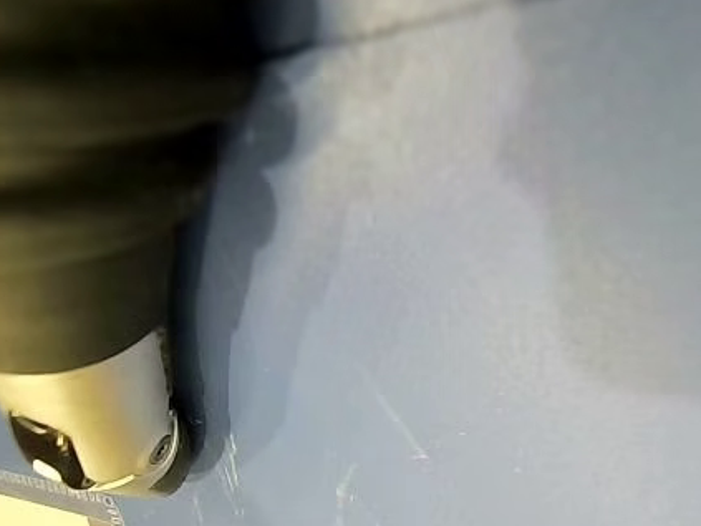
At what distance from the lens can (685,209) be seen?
74 millimetres

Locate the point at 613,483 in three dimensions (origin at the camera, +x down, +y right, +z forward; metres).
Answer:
(0.035, 0.041, 0.084)

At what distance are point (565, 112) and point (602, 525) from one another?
66mm

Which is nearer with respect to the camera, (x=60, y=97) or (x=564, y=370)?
(x=60, y=97)

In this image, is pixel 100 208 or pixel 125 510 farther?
pixel 125 510

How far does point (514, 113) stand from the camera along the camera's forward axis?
0.07m

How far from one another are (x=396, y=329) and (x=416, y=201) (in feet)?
0.07

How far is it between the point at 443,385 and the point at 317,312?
0.082ft

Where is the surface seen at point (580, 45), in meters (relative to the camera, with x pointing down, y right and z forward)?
(-0.028, 0.029, 0.071)

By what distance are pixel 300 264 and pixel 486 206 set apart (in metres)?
0.03

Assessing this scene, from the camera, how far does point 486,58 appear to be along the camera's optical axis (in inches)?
2.83

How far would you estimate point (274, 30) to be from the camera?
76 millimetres

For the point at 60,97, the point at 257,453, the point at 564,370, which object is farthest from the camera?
the point at 257,453

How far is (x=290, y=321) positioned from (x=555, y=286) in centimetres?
4.5

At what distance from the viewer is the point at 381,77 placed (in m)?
0.07

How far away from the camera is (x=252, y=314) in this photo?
98mm

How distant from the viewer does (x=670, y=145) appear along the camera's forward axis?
0.07 metres

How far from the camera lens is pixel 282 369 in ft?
0.33

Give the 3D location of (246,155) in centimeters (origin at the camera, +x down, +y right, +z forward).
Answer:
(-1.8, -1.7, 8.6)

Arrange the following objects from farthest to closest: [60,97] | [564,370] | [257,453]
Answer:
1. [257,453]
2. [564,370]
3. [60,97]

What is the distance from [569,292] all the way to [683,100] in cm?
2.8

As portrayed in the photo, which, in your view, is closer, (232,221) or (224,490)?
(232,221)

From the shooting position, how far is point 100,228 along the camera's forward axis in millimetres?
68
